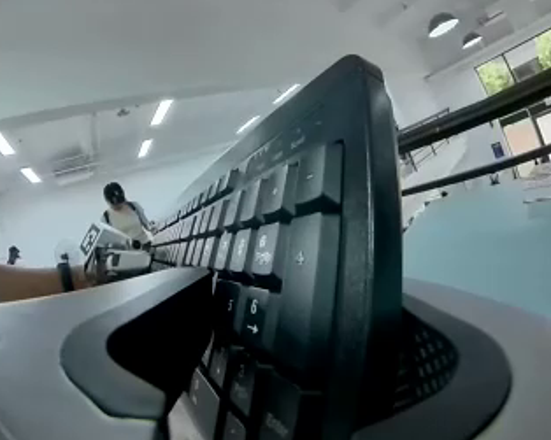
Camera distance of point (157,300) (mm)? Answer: Somewhere near 90 mm.
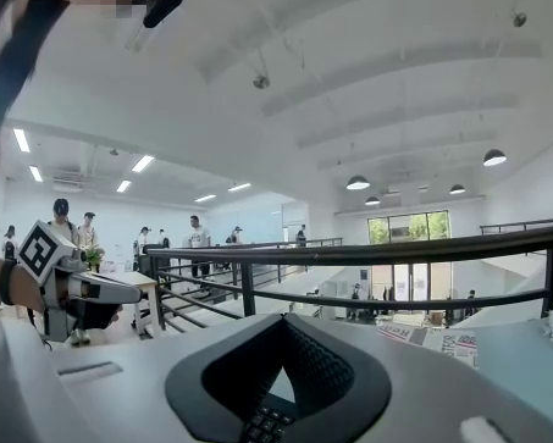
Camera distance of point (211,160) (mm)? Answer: Somewhere near 2657 mm.
